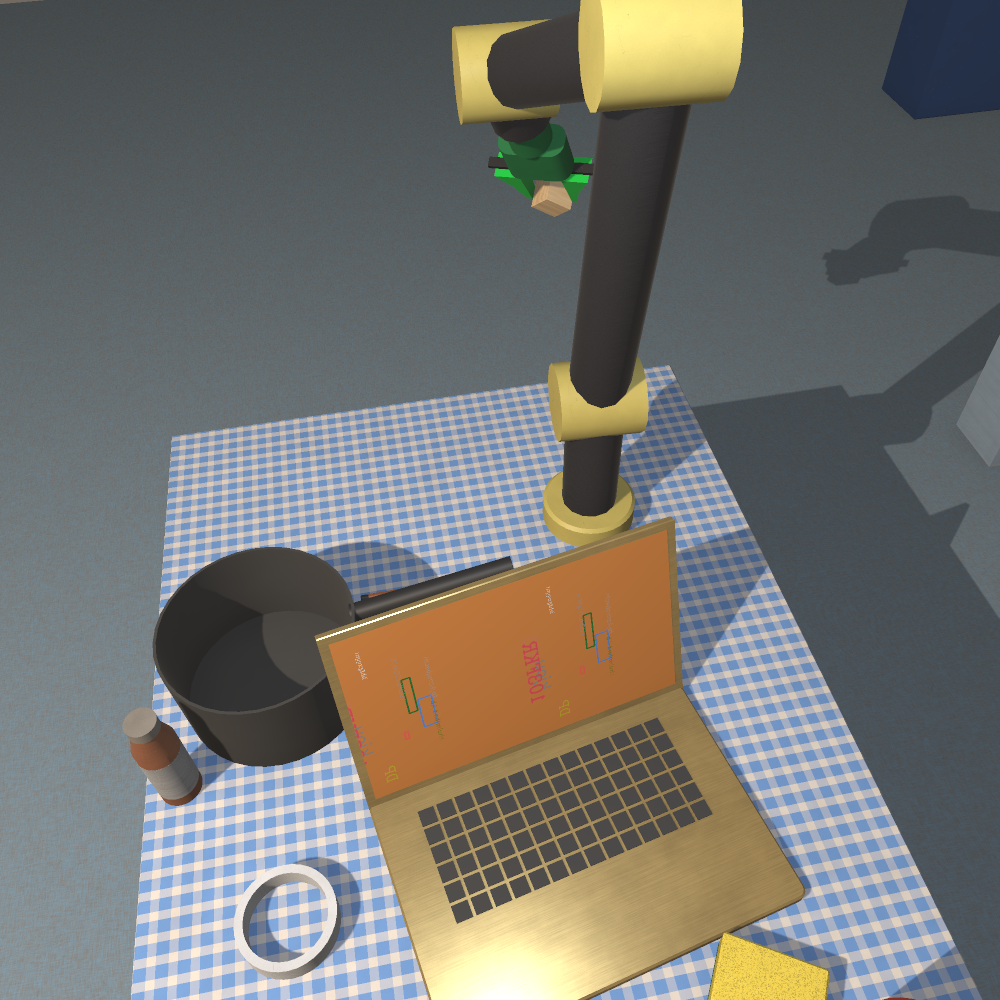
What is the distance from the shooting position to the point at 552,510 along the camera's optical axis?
3.623 feet

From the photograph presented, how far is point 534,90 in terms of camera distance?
0.77m

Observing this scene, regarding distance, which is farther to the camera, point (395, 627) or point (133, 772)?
point (133, 772)

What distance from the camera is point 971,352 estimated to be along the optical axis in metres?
2.36

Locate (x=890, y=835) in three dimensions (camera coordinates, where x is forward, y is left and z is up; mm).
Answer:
(867, -375, -322)

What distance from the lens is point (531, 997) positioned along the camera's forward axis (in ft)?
2.52

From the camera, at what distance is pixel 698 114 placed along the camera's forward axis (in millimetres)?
3278

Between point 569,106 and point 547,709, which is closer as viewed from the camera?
point 547,709

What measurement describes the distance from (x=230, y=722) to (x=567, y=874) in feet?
1.13

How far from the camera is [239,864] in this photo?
861 millimetres

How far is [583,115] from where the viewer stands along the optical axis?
10.799 ft

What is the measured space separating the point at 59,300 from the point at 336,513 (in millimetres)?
1884

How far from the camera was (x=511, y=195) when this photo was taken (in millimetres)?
2930

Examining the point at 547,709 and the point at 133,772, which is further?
the point at 133,772

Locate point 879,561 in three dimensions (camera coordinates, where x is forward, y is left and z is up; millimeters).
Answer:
(1911, -803, -130)

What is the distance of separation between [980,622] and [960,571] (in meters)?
0.13

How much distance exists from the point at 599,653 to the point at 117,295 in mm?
2219
